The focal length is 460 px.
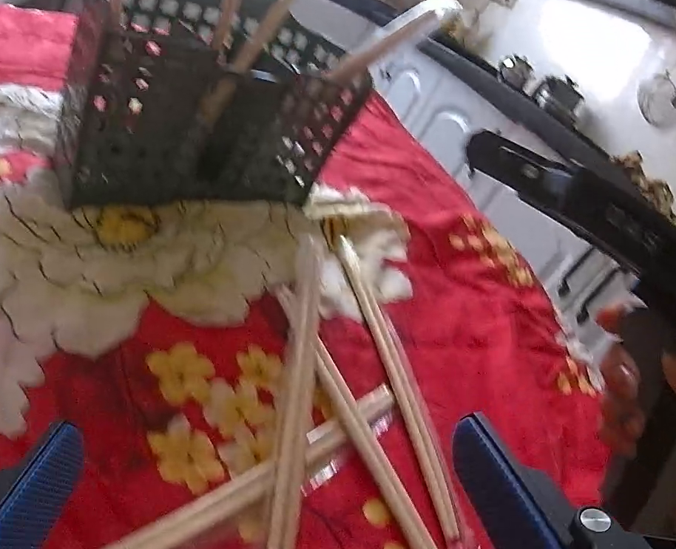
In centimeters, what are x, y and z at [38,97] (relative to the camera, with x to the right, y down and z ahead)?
(-21.6, -13.8, 26.8)

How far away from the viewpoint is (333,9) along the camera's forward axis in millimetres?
1710

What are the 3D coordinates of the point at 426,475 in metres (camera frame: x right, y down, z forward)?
(0.045, 0.095, 0.202)

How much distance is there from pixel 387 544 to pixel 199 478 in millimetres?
82

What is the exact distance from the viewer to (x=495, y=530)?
0.086 metres

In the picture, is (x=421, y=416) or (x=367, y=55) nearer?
(x=421, y=416)

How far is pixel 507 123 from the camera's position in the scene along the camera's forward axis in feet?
2.911

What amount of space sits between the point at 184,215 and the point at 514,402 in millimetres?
244

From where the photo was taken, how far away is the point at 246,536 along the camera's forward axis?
0.452ft

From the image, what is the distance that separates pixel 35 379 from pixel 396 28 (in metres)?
0.279

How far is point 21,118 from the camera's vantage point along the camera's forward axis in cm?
24.0

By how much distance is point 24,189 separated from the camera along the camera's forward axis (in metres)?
0.191

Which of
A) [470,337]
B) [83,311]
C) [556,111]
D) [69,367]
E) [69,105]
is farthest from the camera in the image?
[556,111]

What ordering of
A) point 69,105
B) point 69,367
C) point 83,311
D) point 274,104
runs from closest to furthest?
point 69,367 < point 83,311 < point 69,105 < point 274,104

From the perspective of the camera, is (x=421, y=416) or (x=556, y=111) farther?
(x=556, y=111)

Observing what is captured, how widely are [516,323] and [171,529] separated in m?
0.328

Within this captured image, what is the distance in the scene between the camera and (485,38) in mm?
1947

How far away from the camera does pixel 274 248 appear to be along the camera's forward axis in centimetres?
27.5

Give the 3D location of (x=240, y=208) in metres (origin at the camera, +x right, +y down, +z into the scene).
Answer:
(-0.060, -0.041, 0.275)

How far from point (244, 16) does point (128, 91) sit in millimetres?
118

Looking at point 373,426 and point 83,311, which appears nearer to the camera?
point 83,311

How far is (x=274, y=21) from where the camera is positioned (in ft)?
0.830

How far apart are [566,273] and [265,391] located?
605mm
